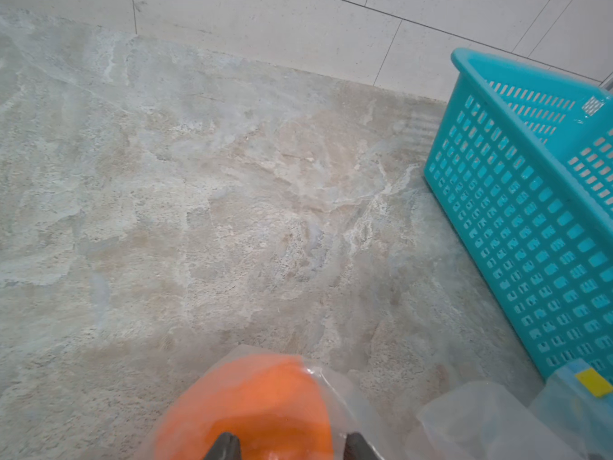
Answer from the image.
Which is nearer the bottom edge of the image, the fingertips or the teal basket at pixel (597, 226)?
The fingertips
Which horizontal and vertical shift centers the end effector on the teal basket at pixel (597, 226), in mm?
Right: 183 millimetres, up: 29 millimetres
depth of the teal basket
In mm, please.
180 millimetres
